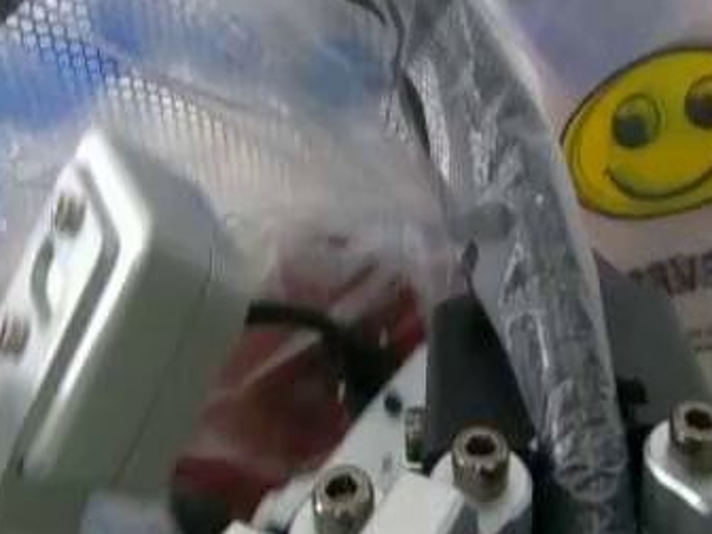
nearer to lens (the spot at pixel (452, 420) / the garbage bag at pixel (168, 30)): spot at pixel (452, 420)
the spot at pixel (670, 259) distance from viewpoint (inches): 12.7
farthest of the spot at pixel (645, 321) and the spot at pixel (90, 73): spot at pixel (90, 73)
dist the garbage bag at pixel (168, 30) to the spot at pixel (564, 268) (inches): 4.2
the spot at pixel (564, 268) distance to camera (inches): 3.8
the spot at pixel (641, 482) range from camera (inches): 3.5
